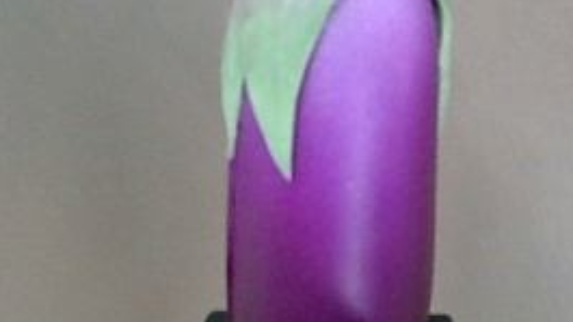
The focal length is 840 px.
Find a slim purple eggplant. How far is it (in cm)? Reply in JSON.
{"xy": [338, 37], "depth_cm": 12.9}
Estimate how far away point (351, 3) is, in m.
0.129
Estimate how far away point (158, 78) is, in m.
0.305
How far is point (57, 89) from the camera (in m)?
0.306
